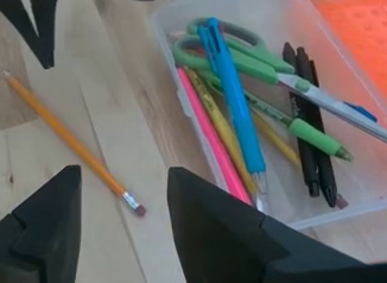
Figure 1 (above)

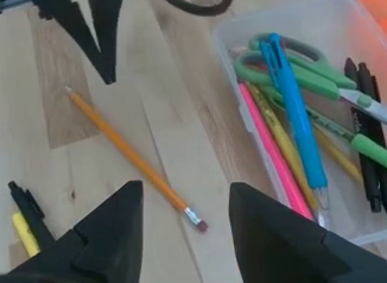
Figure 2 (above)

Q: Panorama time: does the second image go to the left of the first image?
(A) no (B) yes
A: B
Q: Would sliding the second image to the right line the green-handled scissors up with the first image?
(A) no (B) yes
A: A
